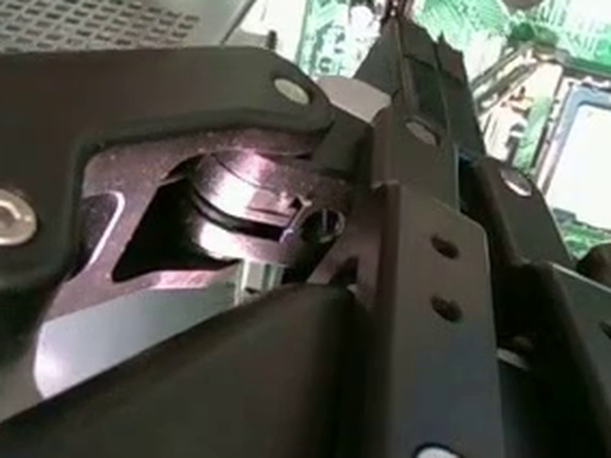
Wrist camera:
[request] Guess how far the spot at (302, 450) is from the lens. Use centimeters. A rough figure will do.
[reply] 7 centimeters.
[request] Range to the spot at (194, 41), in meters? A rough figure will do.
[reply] 0.18 meters.
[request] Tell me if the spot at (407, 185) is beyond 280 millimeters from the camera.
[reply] No.
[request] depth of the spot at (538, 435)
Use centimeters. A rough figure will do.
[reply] 9 centimeters.
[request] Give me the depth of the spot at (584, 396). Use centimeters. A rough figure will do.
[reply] 9 centimeters.
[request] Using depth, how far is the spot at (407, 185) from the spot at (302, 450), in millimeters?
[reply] 50 millimeters.
